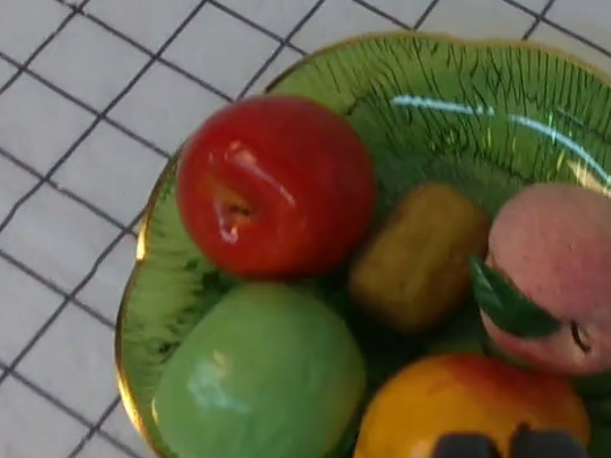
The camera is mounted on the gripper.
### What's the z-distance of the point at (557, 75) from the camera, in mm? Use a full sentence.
The point at (557, 75) lies at roughly 507 mm from the camera.

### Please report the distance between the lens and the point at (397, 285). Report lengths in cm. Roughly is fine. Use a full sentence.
From the lens, the point at (397, 285) is about 46 cm away.

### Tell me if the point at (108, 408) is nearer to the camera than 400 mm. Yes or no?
no

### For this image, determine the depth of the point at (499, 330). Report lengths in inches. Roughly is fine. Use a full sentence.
The camera is separated from the point at (499, 330) by 17 in.

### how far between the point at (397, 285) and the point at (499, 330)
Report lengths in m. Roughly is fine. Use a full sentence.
The distance from the point at (397, 285) to the point at (499, 330) is 0.04 m.

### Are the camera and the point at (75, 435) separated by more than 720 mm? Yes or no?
no

